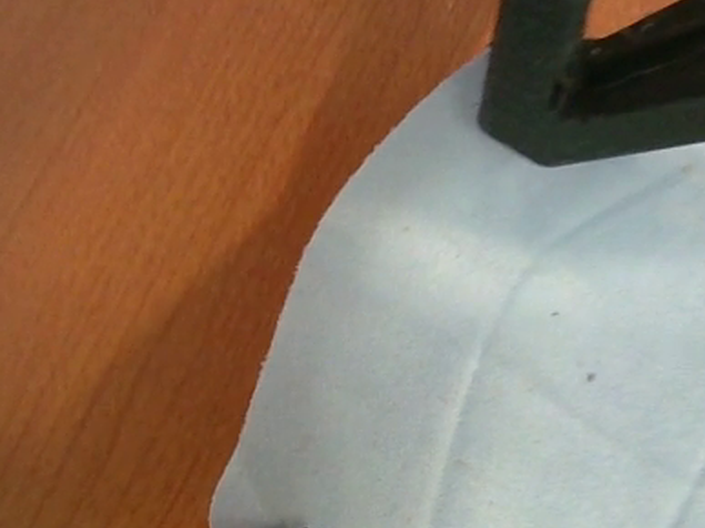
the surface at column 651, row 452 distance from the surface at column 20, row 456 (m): 0.13
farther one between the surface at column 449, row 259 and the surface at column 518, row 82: surface at column 449, row 259
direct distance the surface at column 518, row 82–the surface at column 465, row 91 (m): 0.05
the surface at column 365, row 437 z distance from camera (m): 0.14
